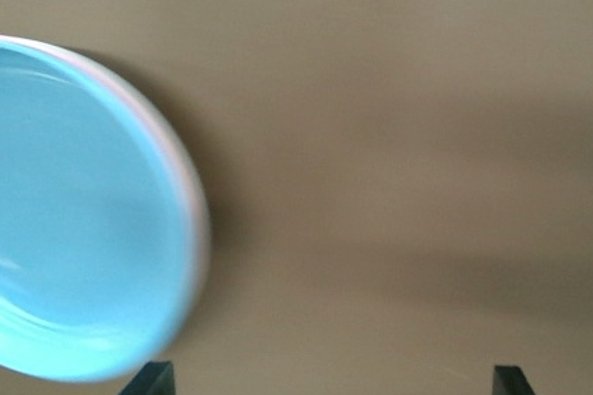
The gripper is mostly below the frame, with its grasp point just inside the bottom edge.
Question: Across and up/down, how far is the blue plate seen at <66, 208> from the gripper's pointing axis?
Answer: left 165mm; up 28mm

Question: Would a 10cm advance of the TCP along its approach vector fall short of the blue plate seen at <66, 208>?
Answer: yes

